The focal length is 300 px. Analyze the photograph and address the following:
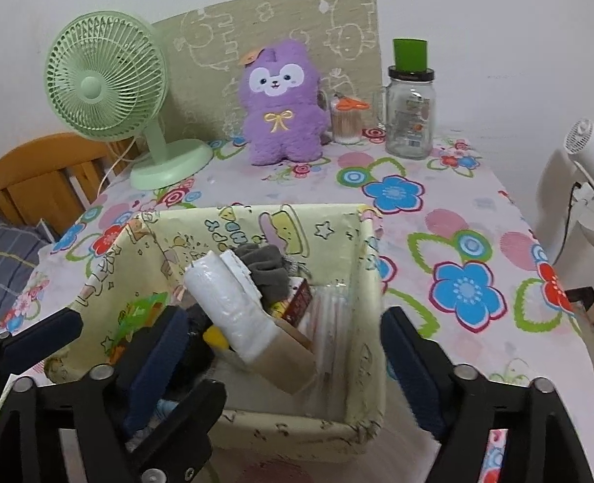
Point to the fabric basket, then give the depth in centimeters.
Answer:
(363,429), 9.9 centimeters

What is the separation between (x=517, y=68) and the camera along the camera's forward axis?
414 millimetres

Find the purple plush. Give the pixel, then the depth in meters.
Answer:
(283,104), 0.433 meters

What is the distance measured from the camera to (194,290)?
0.16 m

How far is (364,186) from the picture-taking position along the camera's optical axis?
0.40 metres

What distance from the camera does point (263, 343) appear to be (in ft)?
0.53

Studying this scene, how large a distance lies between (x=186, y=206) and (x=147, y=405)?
38.7 centimetres

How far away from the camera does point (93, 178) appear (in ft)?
2.16

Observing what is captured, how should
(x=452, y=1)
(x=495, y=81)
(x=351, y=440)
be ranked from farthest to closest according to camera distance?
(x=495, y=81), (x=452, y=1), (x=351, y=440)

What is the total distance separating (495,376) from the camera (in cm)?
18.5

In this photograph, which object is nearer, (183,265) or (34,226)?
(183,265)

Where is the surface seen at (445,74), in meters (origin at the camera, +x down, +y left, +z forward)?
(-0.317, -0.289, 0.463)

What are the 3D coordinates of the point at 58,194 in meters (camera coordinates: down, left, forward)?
(-0.141, 0.735, 0.710)

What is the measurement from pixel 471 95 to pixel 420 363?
603 mm

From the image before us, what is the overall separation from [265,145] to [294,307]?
1.054ft

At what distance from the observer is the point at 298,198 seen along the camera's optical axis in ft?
1.30

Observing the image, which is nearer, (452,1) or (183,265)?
(183,265)

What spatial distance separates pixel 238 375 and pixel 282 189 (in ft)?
0.93

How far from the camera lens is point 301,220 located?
0.708ft
